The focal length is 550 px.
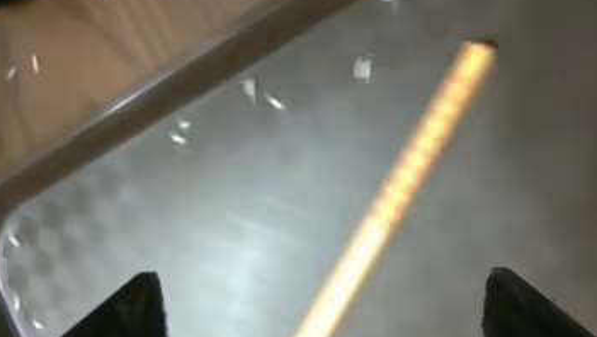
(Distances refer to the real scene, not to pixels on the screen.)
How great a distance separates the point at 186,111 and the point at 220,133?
0.056 feet

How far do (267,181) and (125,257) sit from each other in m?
0.075

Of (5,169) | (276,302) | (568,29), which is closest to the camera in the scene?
(568,29)

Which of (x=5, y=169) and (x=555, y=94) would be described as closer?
(x=555, y=94)

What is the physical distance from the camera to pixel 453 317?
0.200 m

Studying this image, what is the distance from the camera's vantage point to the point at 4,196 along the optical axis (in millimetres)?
256

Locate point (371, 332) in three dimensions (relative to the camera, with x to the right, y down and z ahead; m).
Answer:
(0.028, 0.061, 0.211)

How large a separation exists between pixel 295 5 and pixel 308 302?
112 millimetres

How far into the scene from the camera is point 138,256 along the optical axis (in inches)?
9.43

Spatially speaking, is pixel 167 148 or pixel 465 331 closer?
pixel 465 331

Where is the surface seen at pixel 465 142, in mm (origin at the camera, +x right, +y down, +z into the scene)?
(58, -9, 188)

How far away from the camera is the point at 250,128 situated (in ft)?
0.701

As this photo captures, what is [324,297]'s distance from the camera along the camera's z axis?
0.707 feet

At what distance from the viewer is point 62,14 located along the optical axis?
235mm

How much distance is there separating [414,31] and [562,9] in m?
0.049

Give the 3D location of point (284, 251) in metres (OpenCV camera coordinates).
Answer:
(-0.005, 0.031, 0.217)

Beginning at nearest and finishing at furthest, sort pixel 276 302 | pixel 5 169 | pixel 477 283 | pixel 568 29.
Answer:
pixel 568 29 → pixel 477 283 → pixel 276 302 → pixel 5 169

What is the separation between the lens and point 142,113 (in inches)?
8.98

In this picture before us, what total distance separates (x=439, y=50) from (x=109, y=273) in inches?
6.52

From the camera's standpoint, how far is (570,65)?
173 millimetres

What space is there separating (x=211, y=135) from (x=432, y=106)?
87mm

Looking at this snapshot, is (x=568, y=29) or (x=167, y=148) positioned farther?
(x=167, y=148)

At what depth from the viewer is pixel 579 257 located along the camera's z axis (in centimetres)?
18.3
